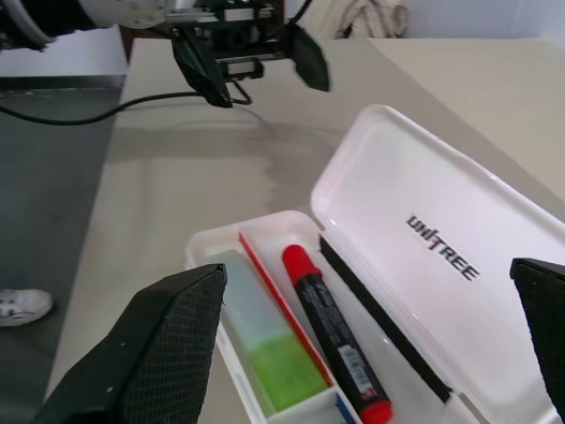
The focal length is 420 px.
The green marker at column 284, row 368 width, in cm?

About 2.6 cm

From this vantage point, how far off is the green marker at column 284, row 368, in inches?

About 8.3 in

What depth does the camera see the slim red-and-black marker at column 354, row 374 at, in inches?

About 8.3 in

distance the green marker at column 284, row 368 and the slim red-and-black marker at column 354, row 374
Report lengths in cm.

About 3.5 cm

